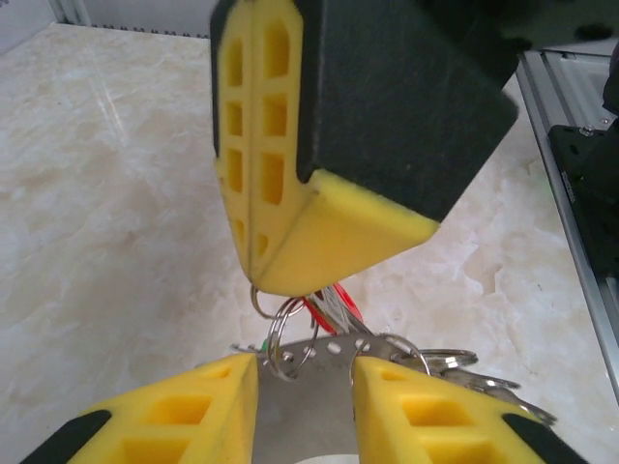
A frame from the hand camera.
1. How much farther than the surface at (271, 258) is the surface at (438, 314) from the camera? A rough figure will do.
About 19 cm.
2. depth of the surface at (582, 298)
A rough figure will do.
About 28 cm.
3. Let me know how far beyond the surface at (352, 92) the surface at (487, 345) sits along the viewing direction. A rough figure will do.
About 20 cm.
